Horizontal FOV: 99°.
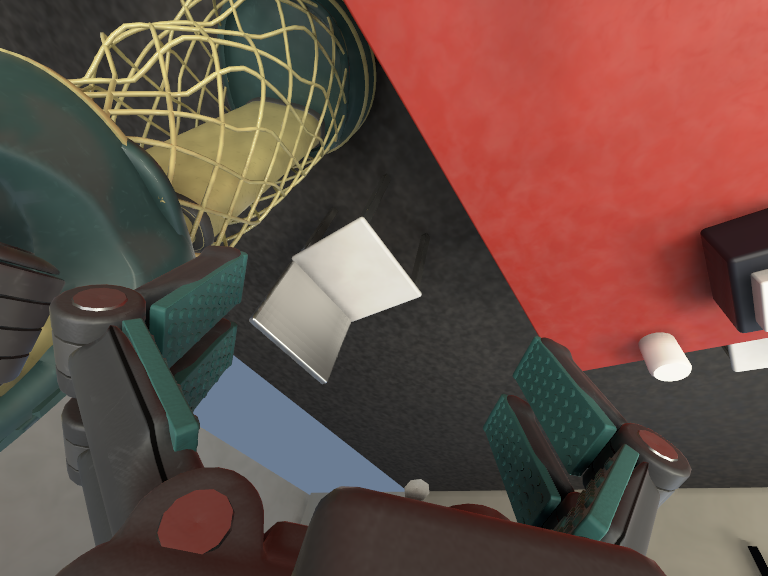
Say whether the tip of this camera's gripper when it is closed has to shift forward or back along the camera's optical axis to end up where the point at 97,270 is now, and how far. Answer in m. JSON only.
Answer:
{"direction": "forward", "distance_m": 0.329}

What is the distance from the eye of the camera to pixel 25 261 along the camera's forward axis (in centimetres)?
27.5

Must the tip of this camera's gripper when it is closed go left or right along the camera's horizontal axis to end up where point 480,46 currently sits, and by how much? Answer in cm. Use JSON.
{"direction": "right", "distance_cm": 17.2}

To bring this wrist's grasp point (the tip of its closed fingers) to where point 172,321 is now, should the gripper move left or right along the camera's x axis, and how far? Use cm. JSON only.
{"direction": "left", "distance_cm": 5.0}

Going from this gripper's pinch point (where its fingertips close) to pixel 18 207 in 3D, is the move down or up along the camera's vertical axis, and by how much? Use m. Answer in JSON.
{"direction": "up", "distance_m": 0.120}

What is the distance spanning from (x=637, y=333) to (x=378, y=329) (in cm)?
155.4

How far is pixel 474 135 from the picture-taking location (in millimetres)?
678

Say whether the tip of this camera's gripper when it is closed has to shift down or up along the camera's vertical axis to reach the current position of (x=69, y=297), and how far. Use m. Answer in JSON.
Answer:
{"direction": "up", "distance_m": 0.023}

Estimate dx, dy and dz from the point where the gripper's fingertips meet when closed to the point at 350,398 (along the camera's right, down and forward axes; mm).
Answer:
(-298, 965, 2831)

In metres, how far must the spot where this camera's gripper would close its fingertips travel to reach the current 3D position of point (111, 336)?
0.09

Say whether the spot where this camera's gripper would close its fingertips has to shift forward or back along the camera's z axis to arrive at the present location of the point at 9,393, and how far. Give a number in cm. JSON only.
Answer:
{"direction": "forward", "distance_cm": 26.8}

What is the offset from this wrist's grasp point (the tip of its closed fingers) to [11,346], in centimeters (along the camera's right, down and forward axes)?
(-30.8, 2.4, 14.2)

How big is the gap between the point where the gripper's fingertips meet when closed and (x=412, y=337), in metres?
2.15

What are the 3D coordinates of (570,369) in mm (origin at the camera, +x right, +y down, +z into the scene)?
(62, 27, 110)

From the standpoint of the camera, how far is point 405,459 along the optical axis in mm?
3558

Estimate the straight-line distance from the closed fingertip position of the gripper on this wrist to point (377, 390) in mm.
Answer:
2777

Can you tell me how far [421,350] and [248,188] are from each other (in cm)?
174.0

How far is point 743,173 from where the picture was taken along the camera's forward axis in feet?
2.04

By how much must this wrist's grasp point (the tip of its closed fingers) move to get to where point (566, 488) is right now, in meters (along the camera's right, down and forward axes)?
(0.060, 0.039, -0.029)

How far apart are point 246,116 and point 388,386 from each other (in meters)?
2.18
